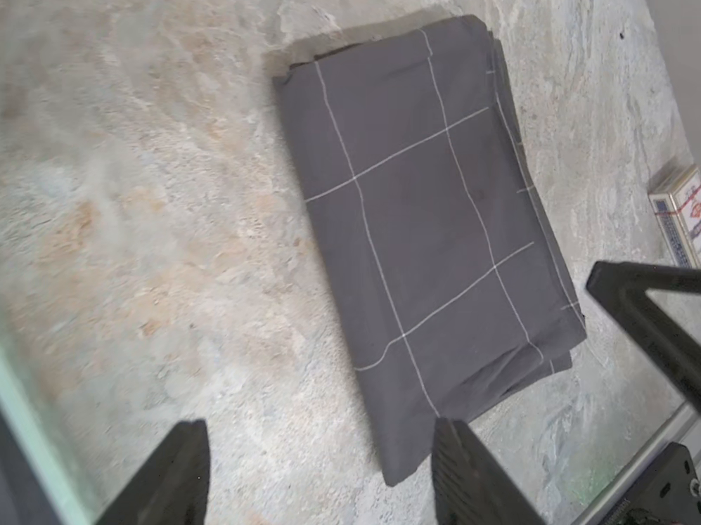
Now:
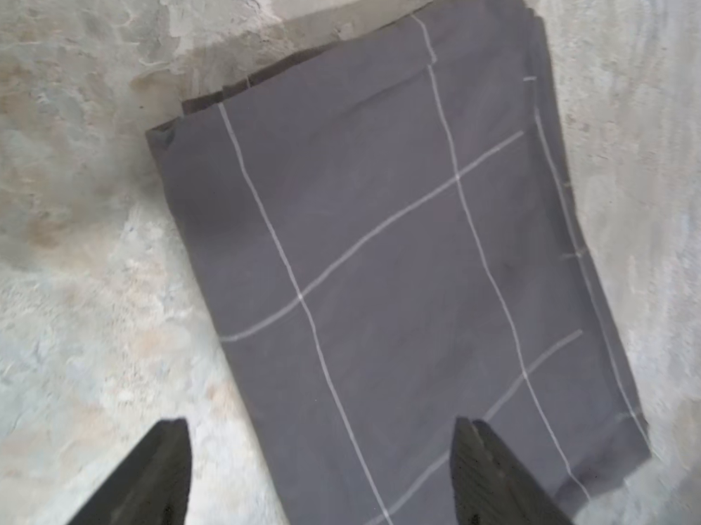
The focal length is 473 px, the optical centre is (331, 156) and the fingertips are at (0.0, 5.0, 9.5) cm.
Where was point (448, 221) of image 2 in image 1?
[441, 156]
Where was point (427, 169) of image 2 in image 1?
[428, 120]
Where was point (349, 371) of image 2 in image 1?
[381, 236]
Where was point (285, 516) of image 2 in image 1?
[340, 331]
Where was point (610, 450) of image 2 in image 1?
[557, 327]
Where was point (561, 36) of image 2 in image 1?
[514, 55]
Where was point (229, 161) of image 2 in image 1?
[319, 94]
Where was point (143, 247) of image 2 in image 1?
[263, 147]
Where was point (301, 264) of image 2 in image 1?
[355, 161]
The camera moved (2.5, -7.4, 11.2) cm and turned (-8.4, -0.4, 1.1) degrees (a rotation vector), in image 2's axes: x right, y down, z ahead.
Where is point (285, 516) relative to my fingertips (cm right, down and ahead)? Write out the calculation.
Match in image 1: (340, 331)
Lens distortion: small
Without the rotation = (340, 331) rotated by (8.4, 0.4, -1.1) degrees = (345, 256)
Disparity in y = 256 - 516 = -260 px
Pixels from centre = 256 - 156 = 100 px
Depth = (focal length * move down - pixels from centre * move ahead) / disparity = (473 * (-7.4) - 100 * 11.2) / (-260) = (-3500.2 - 1120) / (-260) = -4620.2 / (-260) = 17.8 cm
Right of the camera ~ -1.7 cm
Down from the camera ~ 12.7 cm
From the fingertips = (right, down, depth) - fingertips = (-1.7, 12.7, 17.8) - (0.0, 5.0, 9.5) = (-1.7, 7.7, 8.3) cm
Between the fingers? no
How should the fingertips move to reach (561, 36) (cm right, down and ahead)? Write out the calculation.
Match in image 1: (514, 55)
Lens distortion: small
Without the rotation = (514, 55) rotated by (8.4, 0.4, -1.1) degrees = (523, -25)
Disparity in y = -25 - 36 = -61 px
Pixels from centre = -25 - 156 = -181 px
Depth = (focal length * move down - pixels from centre * move ahead) / disparity = (473 * (-7.4) - (-181) * 11.2) / (-61) = (-3500.2 - (-2027.2)) / (-61) = -1473 / (-61) = 24.1 cm
Right of the camera ~ 11.7 cm
Down from the camera ~ -5.8 cm
From the fingertips = (right, down, depth) - fingertips = (11.7, -5.8, 24.1) - (0.0, 5.0, 9.5) = (11.7, -10.8, 14.6) cm
Between the fingers? no
